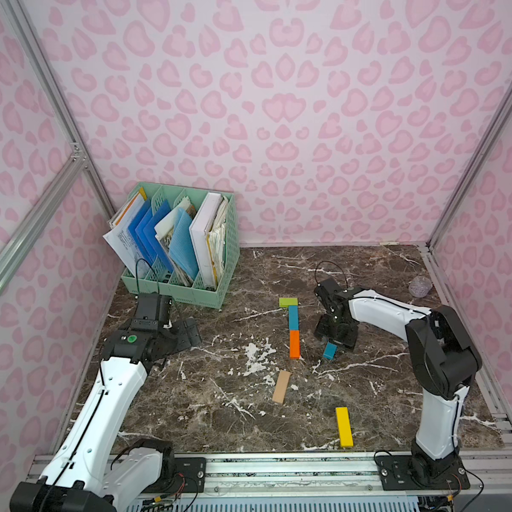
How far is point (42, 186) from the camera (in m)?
0.820
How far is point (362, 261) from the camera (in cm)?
118.7
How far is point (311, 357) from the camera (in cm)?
94.3
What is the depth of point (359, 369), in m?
0.920
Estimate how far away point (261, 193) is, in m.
1.105
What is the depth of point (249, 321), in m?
1.027
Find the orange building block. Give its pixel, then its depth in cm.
(294, 335), 97.8 cm
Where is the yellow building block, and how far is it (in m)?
(343, 419), 0.823 m
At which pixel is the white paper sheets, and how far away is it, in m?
(117, 235), 0.938 m
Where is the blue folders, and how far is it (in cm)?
(144, 223), 98.9 cm
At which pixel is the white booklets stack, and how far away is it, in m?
(207, 226), 0.907 m
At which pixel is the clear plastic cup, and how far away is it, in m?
(419, 287), 1.047 m
